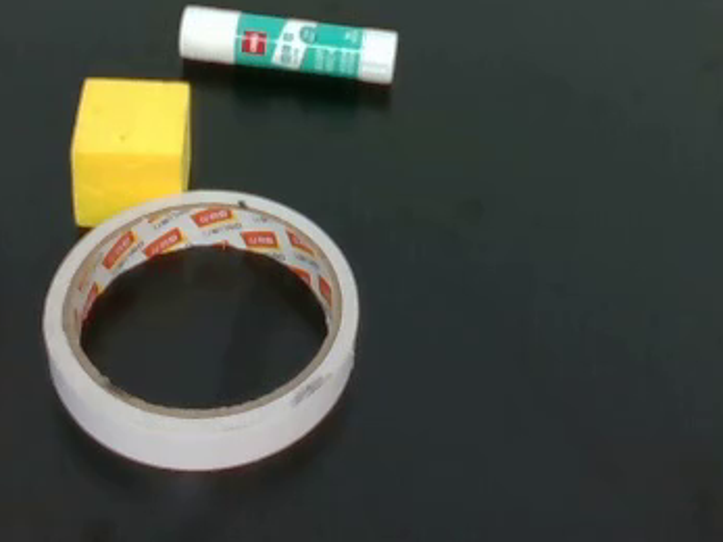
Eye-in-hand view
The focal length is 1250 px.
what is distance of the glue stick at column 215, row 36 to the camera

I'd estimate 0.510 meters.

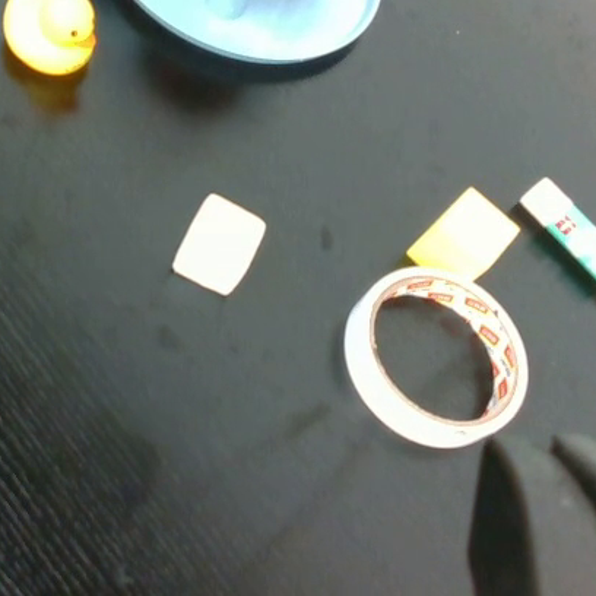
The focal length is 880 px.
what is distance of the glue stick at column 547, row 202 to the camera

I'd estimate 0.551 meters.

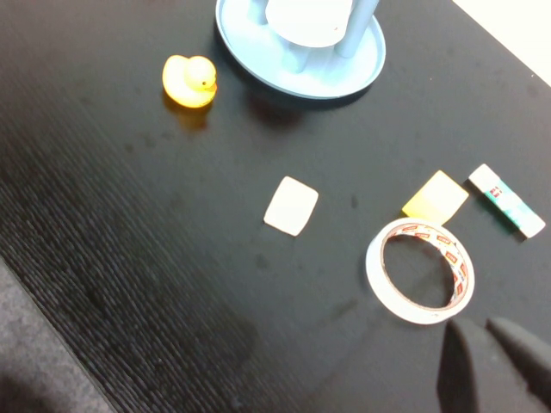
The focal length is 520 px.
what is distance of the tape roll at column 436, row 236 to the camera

I'd estimate 0.498 meters.

